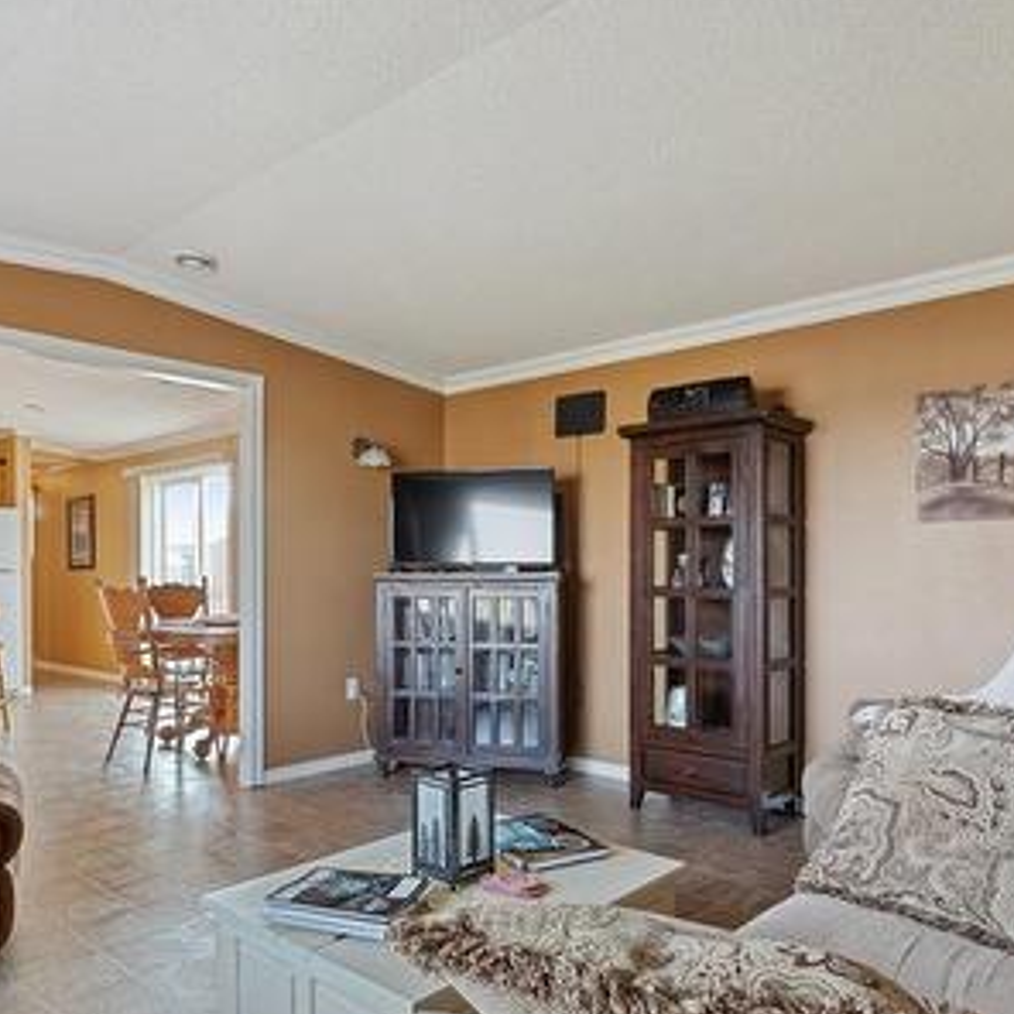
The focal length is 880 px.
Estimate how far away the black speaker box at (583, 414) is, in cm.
478.1
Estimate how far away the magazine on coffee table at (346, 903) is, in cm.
178.7
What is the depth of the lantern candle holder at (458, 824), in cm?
196.4
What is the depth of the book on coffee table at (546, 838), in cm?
213.7
